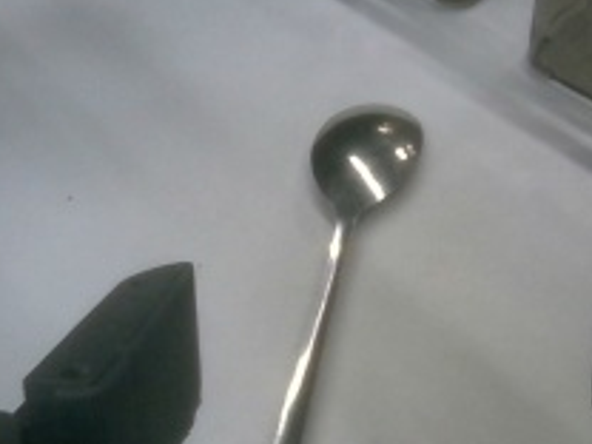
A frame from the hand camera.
(1) what is distance of the spot at 559,325 to the camera
Answer in meters. Number only.
Solution: 0.169
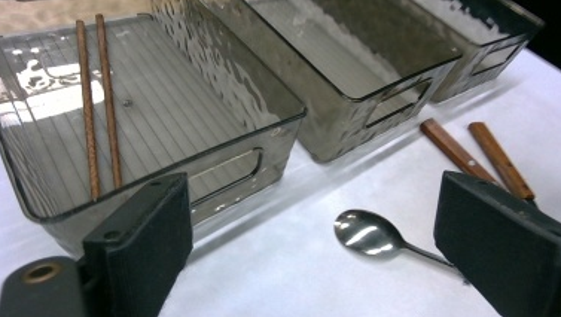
(2) what is distance of the spot at 530,98 to the camera
Answer in meters. Number only.
Solution: 0.415
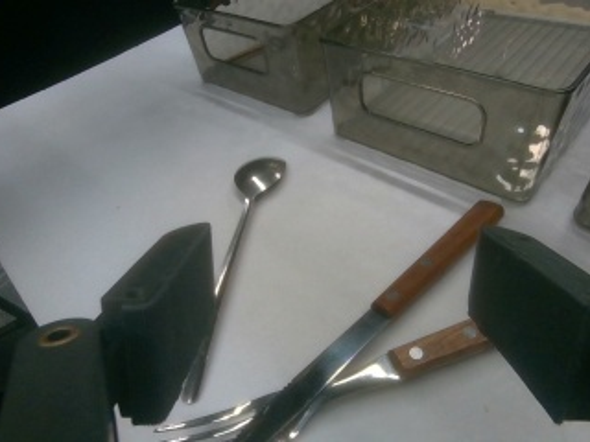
(3) what is distance of the spot at 327,177 to the camera
Answer in meters. Number only.
Solution: 0.283
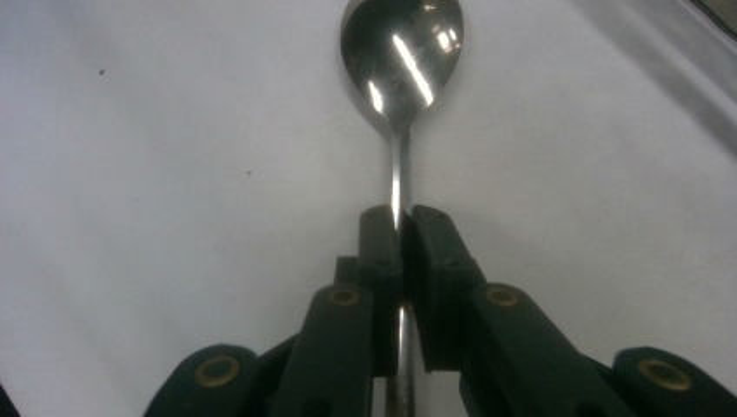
(4) what is distance of the spot at 289,96 to the camera
Answer in meters. Number only.
Solution: 0.120
